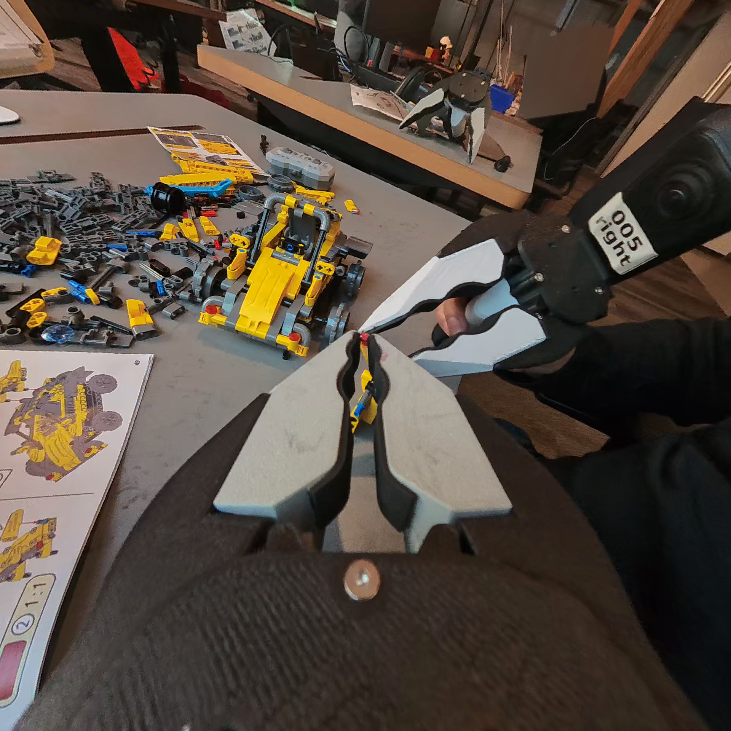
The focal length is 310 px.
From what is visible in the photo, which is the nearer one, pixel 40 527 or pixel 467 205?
pixel 40 527

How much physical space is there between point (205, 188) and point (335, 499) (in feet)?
1.50

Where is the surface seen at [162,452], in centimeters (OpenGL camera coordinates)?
(-12.2, -5.2, -18.4)

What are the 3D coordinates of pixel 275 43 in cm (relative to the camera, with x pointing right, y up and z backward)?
(-75.2, 269.6, -257.2)

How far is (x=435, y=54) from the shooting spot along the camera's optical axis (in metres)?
4.53

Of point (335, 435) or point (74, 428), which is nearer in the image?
point (335, 435)

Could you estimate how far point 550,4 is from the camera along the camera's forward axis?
4.79m

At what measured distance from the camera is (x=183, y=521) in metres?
0.06

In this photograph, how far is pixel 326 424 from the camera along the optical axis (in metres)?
0.09

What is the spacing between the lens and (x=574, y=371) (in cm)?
32.8

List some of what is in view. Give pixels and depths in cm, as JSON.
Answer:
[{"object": "grey battery box", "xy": [300, 166], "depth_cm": 48.1}, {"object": "grey table", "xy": [190, 395], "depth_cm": 21.2}, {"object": "open instruction booklet", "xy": [59, 454], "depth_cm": 16.7}]

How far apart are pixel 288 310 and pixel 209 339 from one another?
71mm

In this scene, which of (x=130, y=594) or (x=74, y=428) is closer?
(x=130, y=594)

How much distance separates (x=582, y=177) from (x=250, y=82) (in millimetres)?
5892

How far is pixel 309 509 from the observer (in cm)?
6.8

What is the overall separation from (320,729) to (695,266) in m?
5.71

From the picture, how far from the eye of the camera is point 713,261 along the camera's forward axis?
4.01m

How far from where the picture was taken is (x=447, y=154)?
0.59m
